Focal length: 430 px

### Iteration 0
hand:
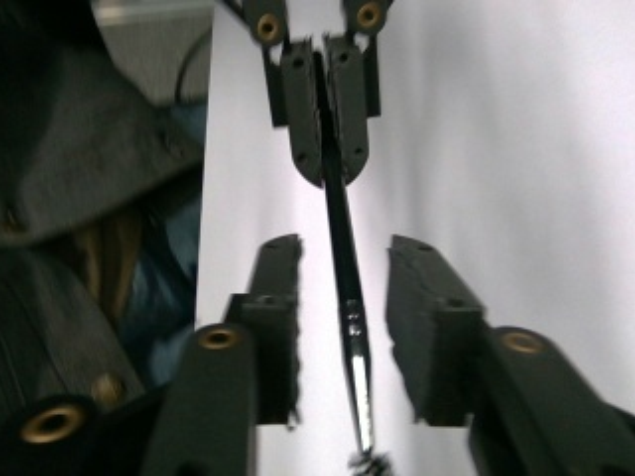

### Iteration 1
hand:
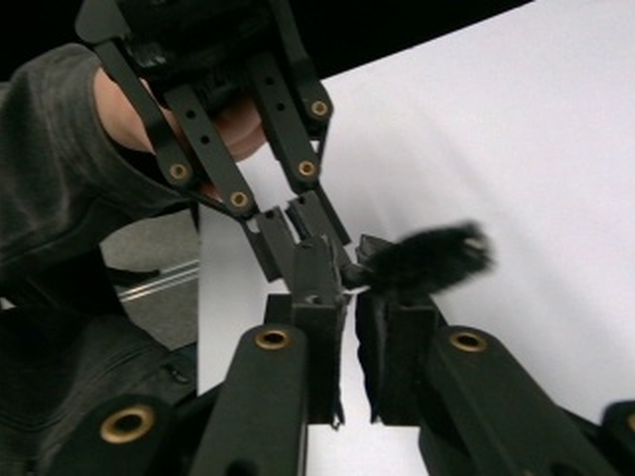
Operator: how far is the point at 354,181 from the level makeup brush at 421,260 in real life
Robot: 278 mm
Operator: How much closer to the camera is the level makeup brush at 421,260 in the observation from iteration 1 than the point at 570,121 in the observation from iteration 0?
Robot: 144 mm
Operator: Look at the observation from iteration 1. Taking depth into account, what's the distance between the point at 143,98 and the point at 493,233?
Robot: 211 mm
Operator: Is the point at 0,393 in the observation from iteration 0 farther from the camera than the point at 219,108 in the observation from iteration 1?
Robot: Yes
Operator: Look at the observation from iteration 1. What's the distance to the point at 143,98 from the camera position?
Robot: 154 mm
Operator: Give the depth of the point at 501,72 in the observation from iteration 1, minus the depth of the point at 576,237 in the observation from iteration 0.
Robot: 196 mm
